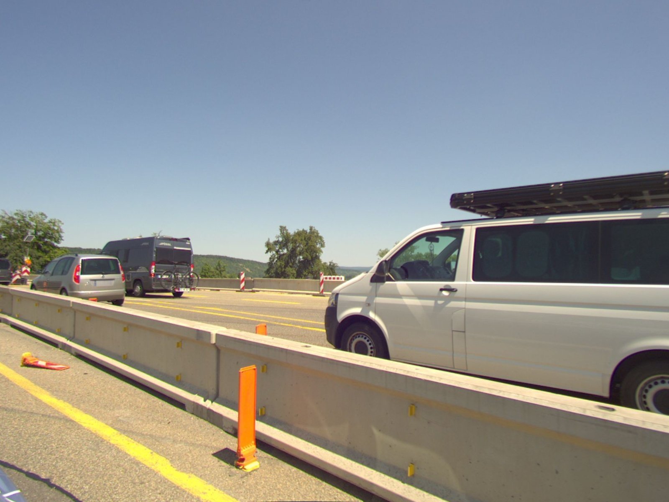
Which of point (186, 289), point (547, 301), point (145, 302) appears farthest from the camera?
point (186, 289)

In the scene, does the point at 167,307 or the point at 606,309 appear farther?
the point at 167,307

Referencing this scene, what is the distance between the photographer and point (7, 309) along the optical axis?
8744 mm

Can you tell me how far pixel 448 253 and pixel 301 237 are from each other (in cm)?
6524

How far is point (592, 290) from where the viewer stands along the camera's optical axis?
3838 mm

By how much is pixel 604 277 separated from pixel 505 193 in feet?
3.97

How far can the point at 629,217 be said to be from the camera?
3.82 metres

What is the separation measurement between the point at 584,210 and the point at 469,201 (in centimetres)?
108

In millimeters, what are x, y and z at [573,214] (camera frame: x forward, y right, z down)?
(4098, 2249, -332)

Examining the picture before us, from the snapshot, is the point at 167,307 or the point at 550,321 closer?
the point at 550,321

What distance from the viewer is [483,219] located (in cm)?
460

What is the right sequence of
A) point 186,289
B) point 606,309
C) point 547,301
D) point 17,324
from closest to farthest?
point 606,309 < point 547,301 < point 17,324 < point 186,289

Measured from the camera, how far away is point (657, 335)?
3.52 metres

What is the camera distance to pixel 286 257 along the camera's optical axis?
69936 mm

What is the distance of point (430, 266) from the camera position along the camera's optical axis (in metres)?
4.79

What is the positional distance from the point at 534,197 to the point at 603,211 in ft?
2.00

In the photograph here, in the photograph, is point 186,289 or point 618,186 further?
point 186,289

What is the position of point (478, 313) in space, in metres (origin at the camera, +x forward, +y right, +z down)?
(4.36, 1.46, 0.61)

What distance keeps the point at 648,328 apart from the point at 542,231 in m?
1.17

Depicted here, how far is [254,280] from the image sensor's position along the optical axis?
24797 millimetres

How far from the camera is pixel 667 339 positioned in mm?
3469

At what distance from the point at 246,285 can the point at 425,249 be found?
21230 millimetres

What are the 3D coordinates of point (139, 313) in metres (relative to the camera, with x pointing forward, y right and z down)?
(11.29, -5.46, 1.70)
